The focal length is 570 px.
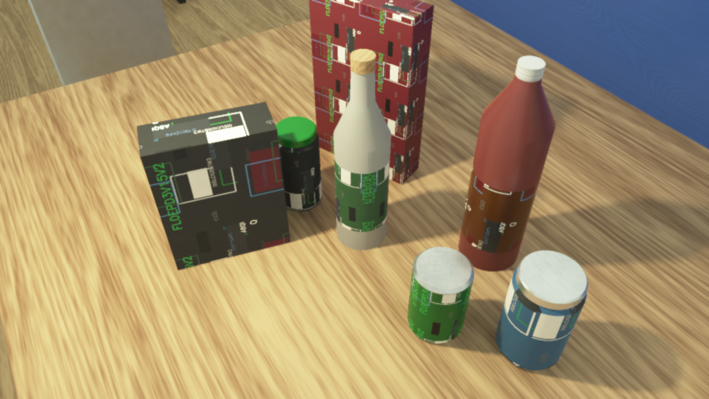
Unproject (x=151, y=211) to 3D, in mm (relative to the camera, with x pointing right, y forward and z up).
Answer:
(-324, 909, -20)

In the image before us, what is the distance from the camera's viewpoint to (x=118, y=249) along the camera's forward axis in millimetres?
850

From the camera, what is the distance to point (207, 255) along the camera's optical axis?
0.819 meters

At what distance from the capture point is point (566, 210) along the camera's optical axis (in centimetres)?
90.9

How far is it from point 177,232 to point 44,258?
9.05 inches

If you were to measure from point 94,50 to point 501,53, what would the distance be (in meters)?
1.317

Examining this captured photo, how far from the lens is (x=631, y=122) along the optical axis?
1.084 metres

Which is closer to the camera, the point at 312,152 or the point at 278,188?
the point at 278,188

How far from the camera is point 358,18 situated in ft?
2.650

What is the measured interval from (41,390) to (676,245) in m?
0.891

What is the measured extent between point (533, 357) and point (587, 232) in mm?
280

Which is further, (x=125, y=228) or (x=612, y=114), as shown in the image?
(x=612, y=114)

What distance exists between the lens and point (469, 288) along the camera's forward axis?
2.206ft

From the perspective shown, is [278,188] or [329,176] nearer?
[278,188]

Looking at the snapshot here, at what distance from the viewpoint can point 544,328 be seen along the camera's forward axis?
636 mm

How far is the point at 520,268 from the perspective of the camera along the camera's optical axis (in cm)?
64.2

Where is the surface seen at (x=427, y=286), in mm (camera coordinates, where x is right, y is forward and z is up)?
(85, 662, -102)
